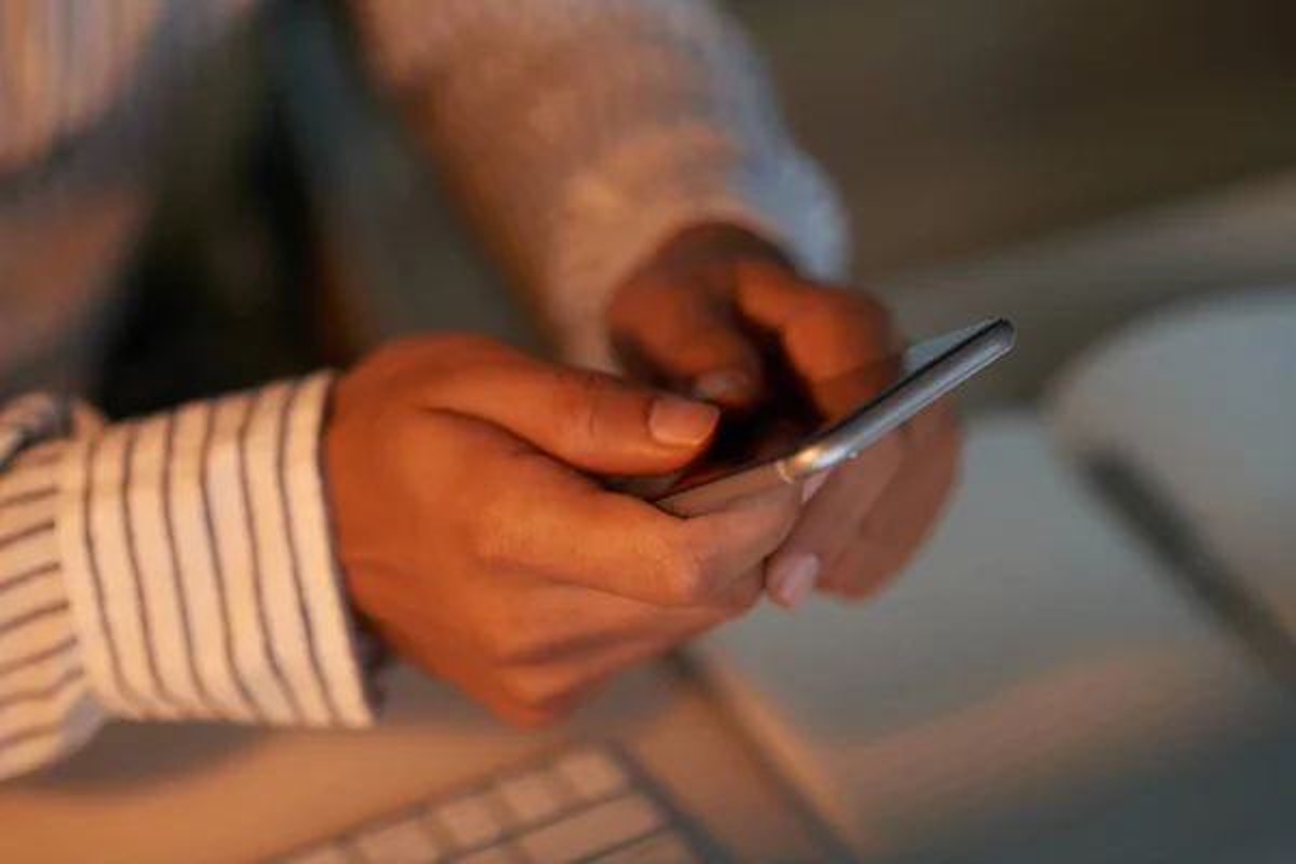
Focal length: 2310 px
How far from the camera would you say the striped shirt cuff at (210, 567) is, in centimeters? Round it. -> 73
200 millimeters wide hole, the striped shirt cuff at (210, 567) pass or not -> yes
